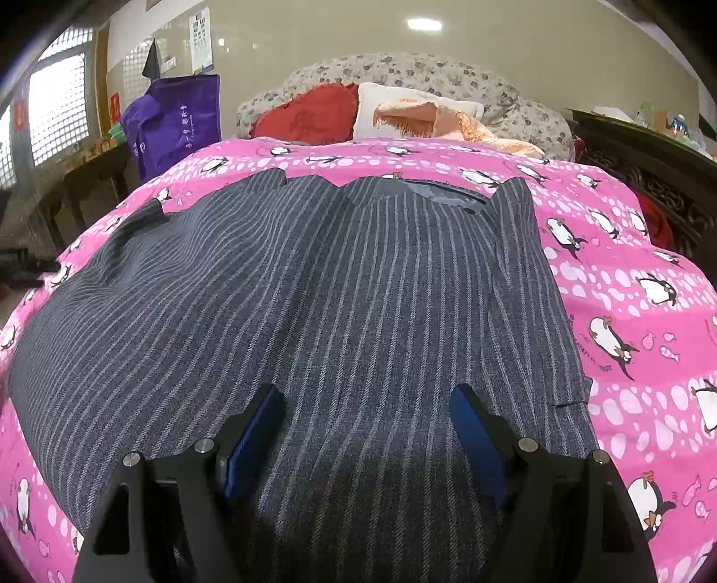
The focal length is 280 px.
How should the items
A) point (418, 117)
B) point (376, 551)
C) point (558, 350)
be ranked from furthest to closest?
point (418, 117) > point (558, 350) > point (376, 551)

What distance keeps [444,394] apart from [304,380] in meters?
0.061

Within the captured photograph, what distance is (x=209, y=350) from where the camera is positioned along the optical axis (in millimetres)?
117

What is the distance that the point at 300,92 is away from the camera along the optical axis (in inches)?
30.66

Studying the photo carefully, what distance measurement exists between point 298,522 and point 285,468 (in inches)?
0.84

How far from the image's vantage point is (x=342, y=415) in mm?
106

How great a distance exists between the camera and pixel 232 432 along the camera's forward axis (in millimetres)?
76

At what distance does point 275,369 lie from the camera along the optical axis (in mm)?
119

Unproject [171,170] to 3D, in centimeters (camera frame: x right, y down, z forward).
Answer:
(-35.6, -27.5, 37.5)

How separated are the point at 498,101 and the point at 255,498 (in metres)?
1.093

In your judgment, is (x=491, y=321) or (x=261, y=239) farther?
(x=261, y=239)

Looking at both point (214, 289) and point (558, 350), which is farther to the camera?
point (214, 289)

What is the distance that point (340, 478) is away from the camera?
8.2 cm

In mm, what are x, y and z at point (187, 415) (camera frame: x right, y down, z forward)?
(-75, 43, 97)

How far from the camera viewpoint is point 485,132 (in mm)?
550

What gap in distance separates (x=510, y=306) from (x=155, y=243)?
11.22 inches

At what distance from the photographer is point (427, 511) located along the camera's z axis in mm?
70

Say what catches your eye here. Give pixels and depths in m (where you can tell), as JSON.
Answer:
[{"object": "red cushion", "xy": [309, 116], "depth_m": 0.714}, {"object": "peach cloth", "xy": [447, 118], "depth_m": 0.540}, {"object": "pink penguin bedcover", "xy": [627, 277]}, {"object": "purple bag", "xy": [178, 120], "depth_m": 0.492}, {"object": "grey pinstriped garment", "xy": [313, 291], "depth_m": 0.147}]
